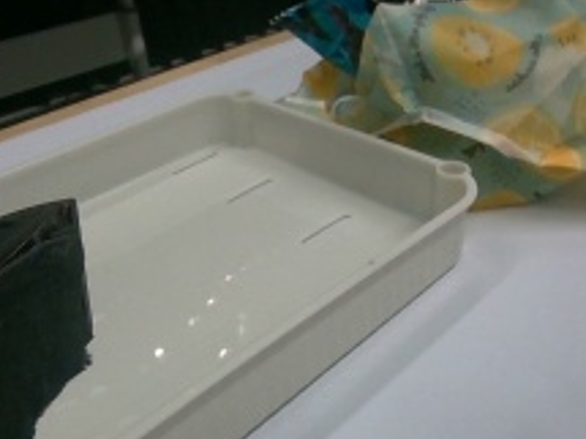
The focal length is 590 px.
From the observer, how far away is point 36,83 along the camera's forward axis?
1.776 m

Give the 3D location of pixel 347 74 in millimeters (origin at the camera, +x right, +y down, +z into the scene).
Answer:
(38, -100, 405)

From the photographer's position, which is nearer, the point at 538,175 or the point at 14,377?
the point at 14,377

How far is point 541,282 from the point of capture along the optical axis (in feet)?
0.886

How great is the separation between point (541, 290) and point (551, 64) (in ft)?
0.382

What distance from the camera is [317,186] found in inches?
13.75

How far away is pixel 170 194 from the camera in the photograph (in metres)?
0.361

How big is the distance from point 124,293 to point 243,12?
202.0 centimetres

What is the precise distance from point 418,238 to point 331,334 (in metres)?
0.054

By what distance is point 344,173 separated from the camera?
33.9 cm

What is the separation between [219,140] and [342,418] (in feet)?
0.757

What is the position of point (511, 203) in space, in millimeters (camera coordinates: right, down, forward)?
(121, -9, 323)

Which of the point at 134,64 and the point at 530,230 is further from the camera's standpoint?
the point at 134,64

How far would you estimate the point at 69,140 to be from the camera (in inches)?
17.73

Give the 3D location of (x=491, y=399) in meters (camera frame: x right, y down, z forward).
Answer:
(0.074, 0.067, 0.217)

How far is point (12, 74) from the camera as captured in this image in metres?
1.725

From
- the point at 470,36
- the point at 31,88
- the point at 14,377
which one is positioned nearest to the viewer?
the point at 14,377

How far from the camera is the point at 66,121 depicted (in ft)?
1.579

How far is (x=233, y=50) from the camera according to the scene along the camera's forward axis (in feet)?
2.181

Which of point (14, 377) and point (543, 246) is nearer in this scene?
point (14, 377)

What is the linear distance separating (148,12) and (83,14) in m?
0.237

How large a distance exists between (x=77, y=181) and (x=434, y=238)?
0.694 ft

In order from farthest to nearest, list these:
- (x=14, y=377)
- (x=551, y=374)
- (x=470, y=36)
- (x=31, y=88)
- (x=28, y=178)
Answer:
1. (x=31, y=88)
2. (x=28, y=178)
3. (x=470, y=36)
4. (x=551, y=374)
5. (x=14, y=377)
